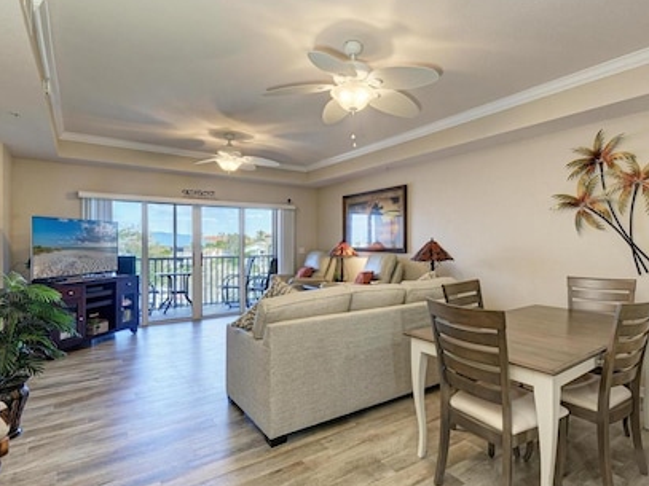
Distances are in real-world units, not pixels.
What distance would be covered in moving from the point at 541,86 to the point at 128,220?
5682 mm

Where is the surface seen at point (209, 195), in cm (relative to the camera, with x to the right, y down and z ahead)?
(-189, -80, 662)

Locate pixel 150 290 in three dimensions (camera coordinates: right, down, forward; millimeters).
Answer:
(-2710, 751, 6299)

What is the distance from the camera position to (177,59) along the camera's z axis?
2.95 metres

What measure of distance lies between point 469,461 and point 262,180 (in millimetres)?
5459

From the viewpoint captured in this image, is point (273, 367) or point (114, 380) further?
point (114, 380)

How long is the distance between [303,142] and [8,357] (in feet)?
12.7

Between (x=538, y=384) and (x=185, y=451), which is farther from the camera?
(x=185, y=451)

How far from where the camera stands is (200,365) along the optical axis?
13.7ft

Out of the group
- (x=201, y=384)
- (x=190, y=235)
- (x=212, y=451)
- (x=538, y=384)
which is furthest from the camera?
(x=190, y=235)

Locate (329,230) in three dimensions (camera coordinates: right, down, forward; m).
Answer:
(0.12, -0.25, 7.50)

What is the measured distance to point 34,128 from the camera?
151 inches

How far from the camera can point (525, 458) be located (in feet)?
7.49

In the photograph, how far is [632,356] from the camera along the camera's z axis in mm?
1915

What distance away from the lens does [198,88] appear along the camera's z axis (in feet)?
11.4

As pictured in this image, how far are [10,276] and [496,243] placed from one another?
171 inches

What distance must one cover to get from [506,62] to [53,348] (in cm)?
372

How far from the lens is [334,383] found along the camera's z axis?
2.72m

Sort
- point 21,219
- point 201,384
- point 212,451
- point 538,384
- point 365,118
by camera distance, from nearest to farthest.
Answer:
point 538,384 < point 212,451 < point 201,384 < point 365,118 < point 21,219

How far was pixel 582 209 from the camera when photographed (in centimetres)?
350

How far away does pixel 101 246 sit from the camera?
523 cm

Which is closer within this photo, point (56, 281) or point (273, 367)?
point (273, 367)

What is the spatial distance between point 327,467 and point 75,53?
3.28 meters
